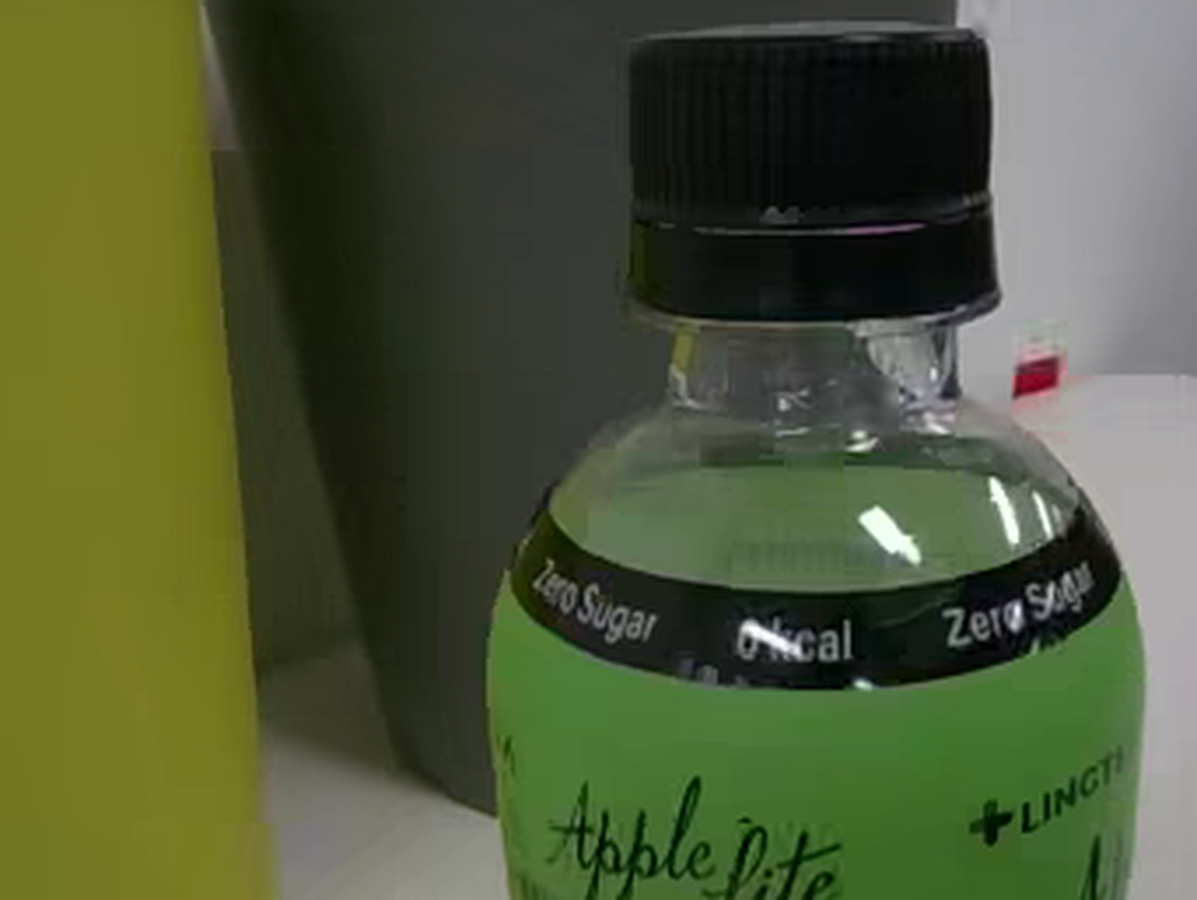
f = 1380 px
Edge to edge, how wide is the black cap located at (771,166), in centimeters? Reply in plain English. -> To fit around the black cap located at (771,166), the fingers should spread 2.9cm.
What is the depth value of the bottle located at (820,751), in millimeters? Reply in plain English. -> Relative to the camera, the bottle located at (820,751) sits at a depth of 105mm.
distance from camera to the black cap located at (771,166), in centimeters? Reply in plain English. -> In camera coordinates, the black cap located at (771,166) has a depth of 10.3cm.
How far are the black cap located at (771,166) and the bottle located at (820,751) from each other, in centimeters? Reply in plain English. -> Taking depth into account, the black cap located at (771,166) and the bottle located at (820,751) are 4.4cm apart.
